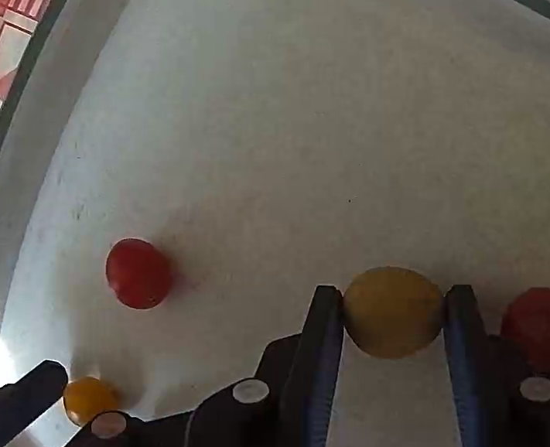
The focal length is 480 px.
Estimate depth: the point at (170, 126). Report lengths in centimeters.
Roughly 16.1 centimeters
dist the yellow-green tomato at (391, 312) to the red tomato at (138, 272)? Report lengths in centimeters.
Roughly 8.0 centimeters
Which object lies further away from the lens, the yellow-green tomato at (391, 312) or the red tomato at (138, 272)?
The red tomato
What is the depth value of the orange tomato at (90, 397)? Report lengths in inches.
Roughly 6.3 inches
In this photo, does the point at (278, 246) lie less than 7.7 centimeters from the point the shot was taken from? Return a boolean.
False
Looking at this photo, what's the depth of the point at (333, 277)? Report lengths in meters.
Roughly 0.135 meters
